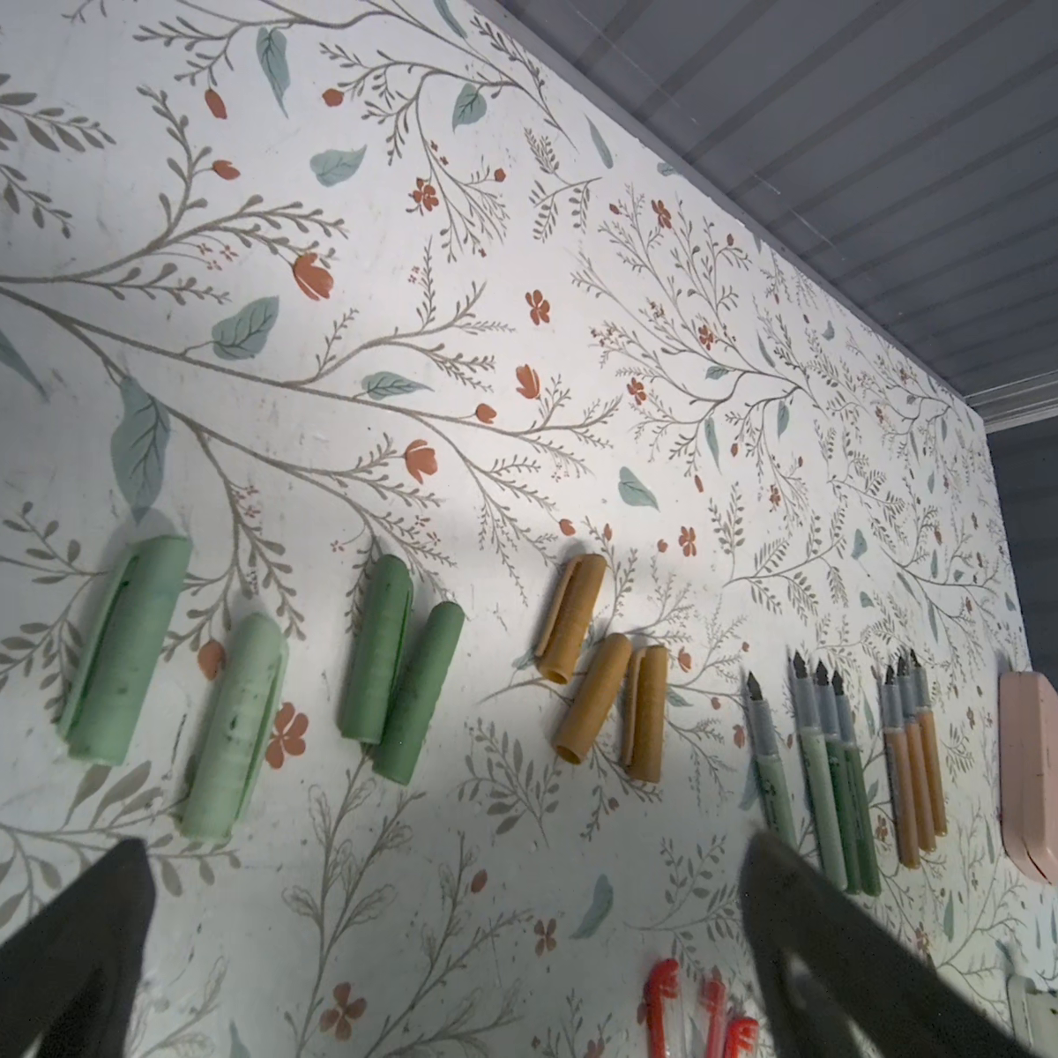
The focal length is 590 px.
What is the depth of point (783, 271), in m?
0.451
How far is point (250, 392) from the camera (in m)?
0.196
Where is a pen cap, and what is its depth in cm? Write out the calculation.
Position in the image: (128, 633)
Endpoints: (90, 634), (158, 657)
Span in pixels = √((158 - 90)² + (657 - 634)²) = 72 px
Physical span ≈ 1.8 cm
Depth = focal length × physical span / span in pixels = 590 × 1.8 / 72 = 14.8 cm
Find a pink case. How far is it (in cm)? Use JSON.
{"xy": [1039, 821], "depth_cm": 48.2}
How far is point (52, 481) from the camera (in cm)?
16.0
